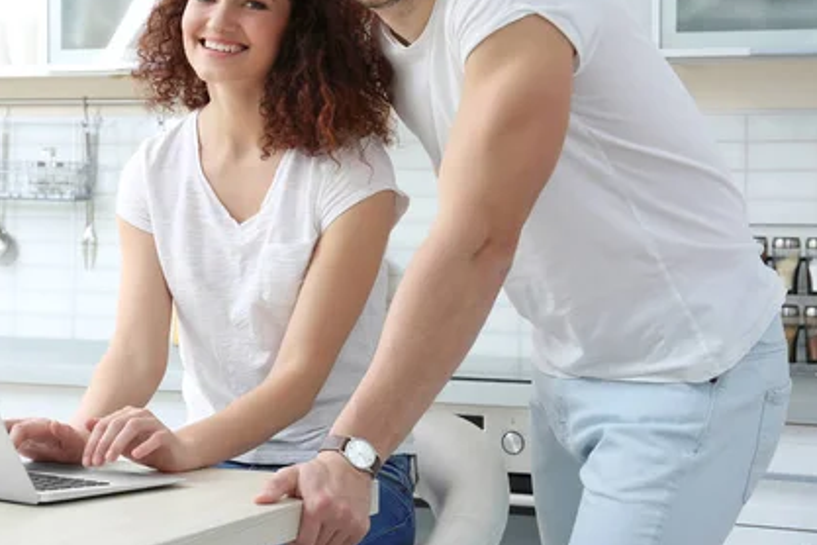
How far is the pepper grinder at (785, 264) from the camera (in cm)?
359.8
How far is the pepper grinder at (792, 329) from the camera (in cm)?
357.0
